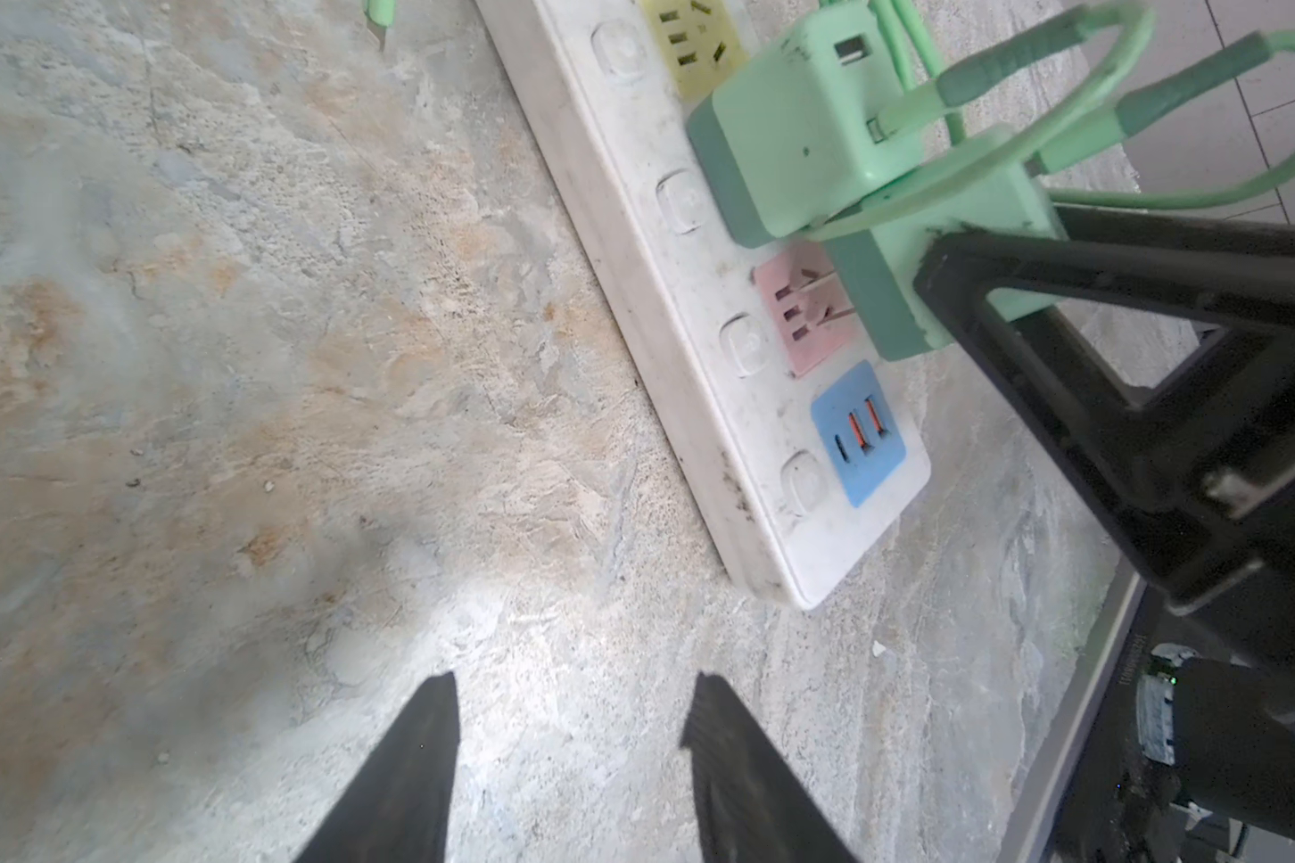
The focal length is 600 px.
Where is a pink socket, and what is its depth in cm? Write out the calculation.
Location: (795, 311)
Opposite edges: (784, 253), (829, 357)
Apparent span = √((829 − 784)² + (357 − 253)²) = 113 px
True span ≈ 3.4 cm
Depth = focal length × true span / apparent span = 600 × 3.4 / 113 = 18.1 cm
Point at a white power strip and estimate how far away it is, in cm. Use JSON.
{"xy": [674, 311], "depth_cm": 16.4}
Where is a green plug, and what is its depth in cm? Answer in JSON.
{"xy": [896, 259], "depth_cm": 15.3}
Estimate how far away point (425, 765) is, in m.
0.074
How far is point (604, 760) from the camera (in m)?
0.169
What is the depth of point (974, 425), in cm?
27.9
